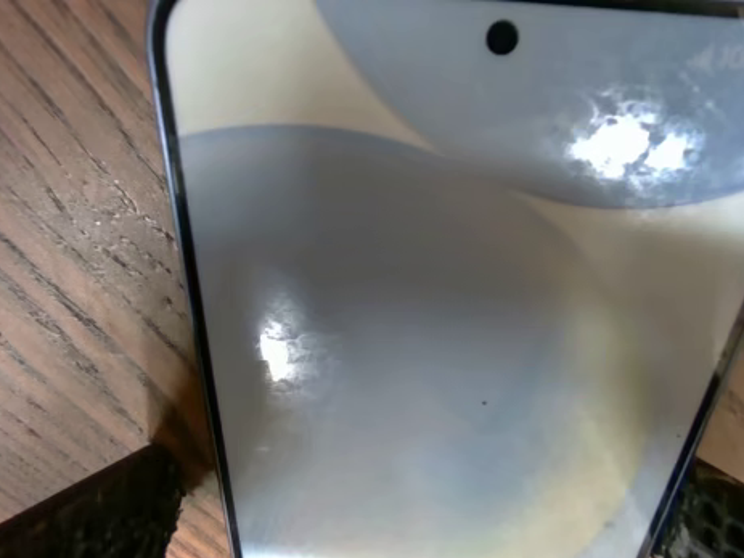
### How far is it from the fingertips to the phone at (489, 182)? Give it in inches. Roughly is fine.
The phone at (489, 182) is 2 in away.

